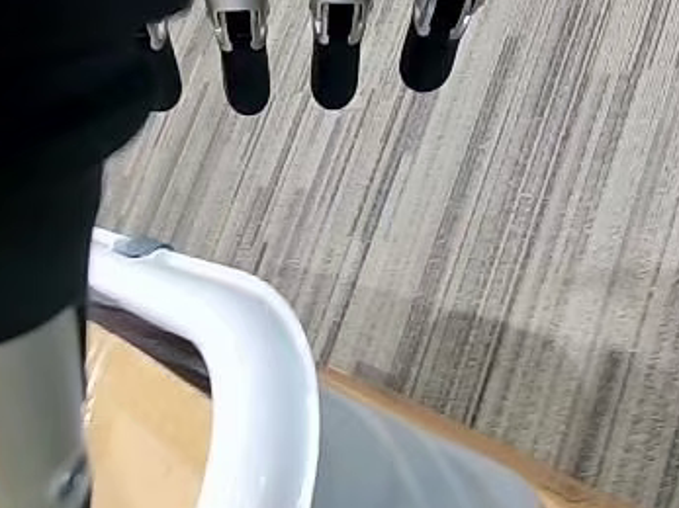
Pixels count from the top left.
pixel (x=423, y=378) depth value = 29.0 inches
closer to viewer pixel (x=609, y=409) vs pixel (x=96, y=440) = Pixel (x=96, y=440)
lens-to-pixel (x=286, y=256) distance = 37.2 inches
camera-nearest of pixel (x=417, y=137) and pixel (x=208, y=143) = Pixel (x=417, y=137)
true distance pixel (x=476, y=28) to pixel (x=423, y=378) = 17.9 inches
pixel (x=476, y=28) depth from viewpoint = 31.8 inches
